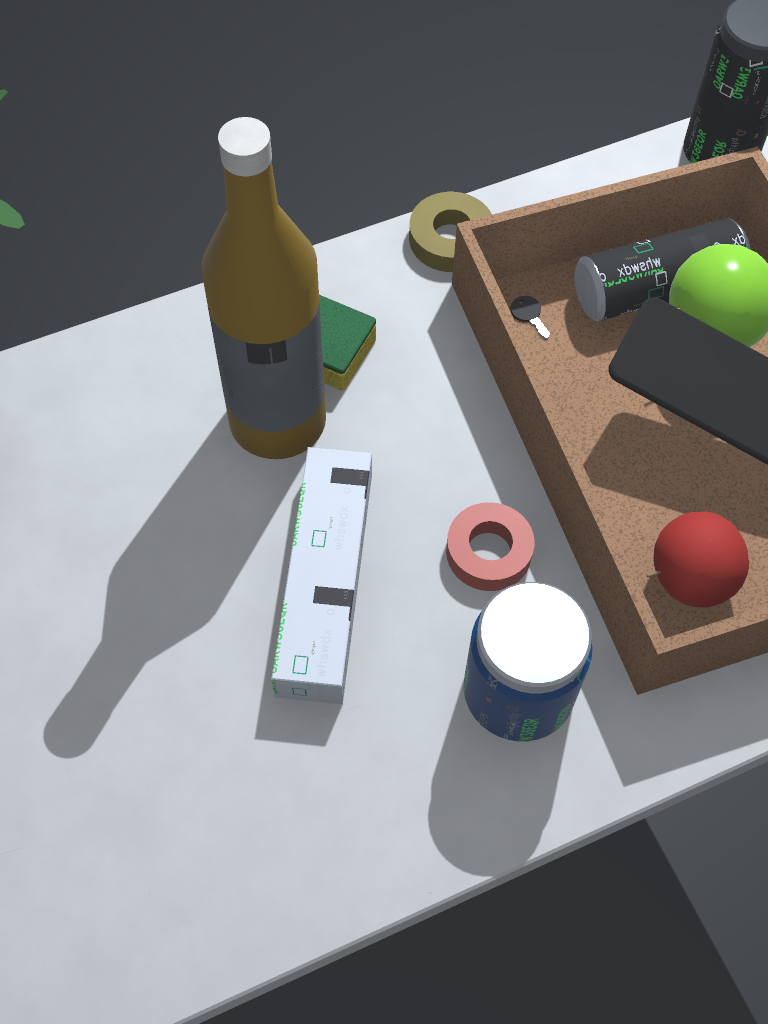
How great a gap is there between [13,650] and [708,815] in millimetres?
975

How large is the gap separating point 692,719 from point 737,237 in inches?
15.44

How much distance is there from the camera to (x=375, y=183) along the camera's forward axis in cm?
206.4

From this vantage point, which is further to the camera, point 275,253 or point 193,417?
point 193,417

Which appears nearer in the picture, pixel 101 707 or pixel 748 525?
pixel 101 707

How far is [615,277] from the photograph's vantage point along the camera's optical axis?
101.5 cm

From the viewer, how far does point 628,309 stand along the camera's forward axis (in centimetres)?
103.4

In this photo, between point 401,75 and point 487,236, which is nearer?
point 487,236

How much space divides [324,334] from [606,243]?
0.844 ft

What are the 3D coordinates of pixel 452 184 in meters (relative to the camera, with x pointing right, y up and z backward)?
(0.109, 0.521, -2.065)

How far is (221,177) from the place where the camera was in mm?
2068

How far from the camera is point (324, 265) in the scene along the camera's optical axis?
1.09 m

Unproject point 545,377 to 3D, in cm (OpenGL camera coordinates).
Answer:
(12.8, 10.7, -103.0)

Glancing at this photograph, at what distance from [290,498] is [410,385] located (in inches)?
5.43

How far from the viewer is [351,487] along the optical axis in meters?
0.94

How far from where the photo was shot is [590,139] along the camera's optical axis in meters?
2.11

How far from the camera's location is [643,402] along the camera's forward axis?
1020 mm
